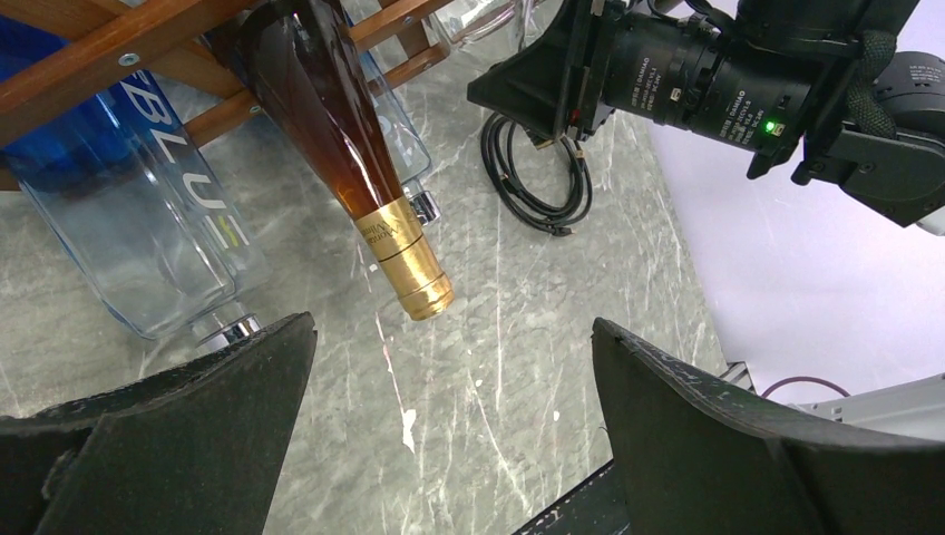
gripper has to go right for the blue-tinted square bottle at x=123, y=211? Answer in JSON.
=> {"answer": false}
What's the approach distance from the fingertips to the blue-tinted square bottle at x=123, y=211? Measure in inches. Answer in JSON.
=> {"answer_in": 3.0}
